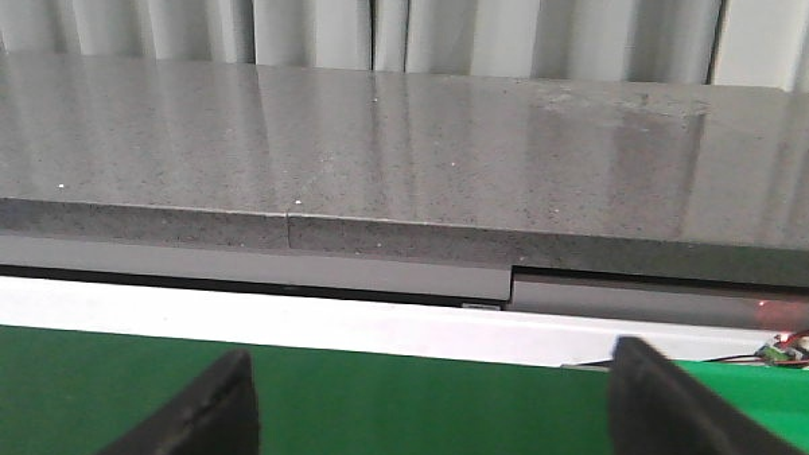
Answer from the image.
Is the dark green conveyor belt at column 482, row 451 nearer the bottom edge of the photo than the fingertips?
Yes.
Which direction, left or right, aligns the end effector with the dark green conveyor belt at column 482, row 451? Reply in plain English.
right
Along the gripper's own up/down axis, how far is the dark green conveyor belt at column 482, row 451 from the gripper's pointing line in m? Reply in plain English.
Should be 0.204m down.
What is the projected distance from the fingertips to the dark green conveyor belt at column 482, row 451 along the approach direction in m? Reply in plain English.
Roughly 0.223m.
